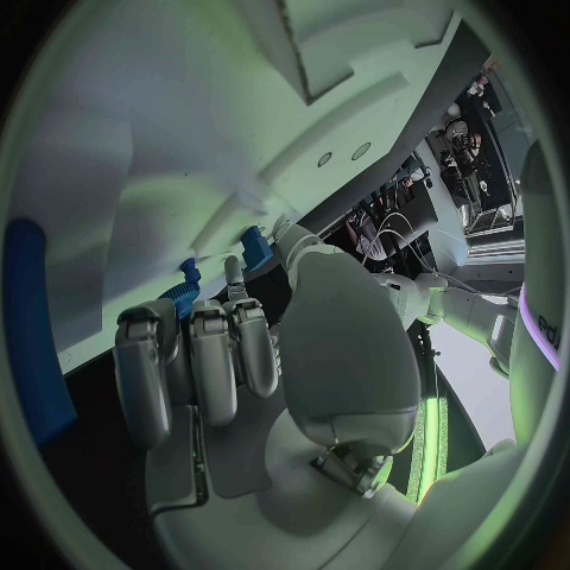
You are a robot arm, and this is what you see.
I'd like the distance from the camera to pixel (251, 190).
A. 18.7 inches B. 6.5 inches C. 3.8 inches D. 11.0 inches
C
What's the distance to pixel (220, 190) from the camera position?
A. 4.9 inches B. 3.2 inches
B
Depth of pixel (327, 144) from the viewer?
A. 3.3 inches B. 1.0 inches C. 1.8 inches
A
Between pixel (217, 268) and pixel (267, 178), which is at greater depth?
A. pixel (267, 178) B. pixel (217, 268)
B
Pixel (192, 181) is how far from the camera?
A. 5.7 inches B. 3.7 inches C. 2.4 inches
C
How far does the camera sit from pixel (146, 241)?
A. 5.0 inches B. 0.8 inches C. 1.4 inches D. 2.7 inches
D
